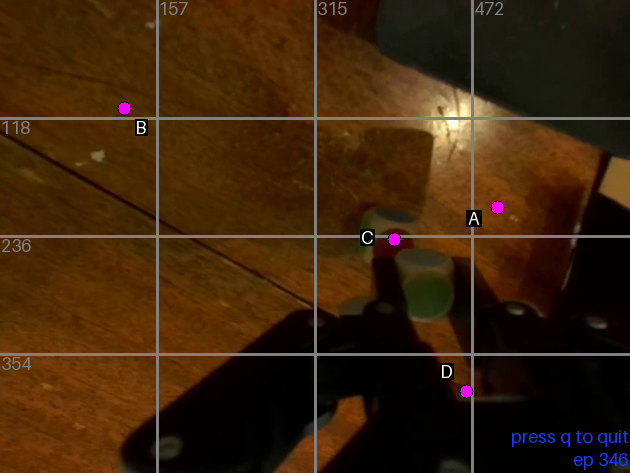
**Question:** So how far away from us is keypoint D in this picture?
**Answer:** 0.236 m.

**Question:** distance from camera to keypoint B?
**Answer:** 0.169 m.

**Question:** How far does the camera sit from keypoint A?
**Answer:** 0.195 m.

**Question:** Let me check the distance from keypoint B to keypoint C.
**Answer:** 0.105 m.

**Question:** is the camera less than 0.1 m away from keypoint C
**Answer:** No.

